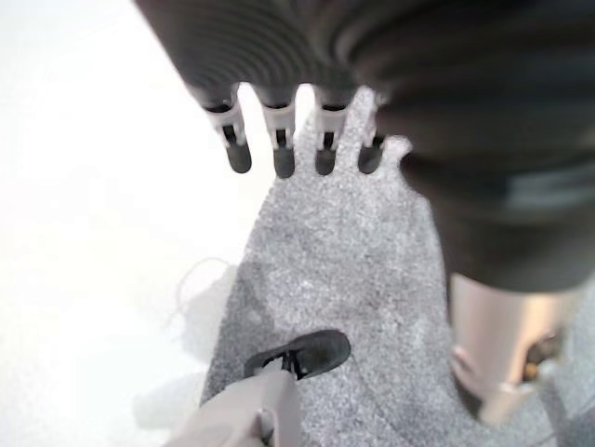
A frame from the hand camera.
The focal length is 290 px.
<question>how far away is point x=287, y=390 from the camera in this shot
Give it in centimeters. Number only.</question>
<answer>30.2</answer>
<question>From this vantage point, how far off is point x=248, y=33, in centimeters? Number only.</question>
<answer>6.3</answer>
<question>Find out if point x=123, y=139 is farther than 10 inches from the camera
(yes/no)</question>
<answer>Yes</answer>
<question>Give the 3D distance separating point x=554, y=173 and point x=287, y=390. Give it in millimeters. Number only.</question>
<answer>310</answer>
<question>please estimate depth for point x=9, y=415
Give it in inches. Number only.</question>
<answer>19.8</answer>
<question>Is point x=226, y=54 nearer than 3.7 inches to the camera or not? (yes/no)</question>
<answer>Yes</answer>
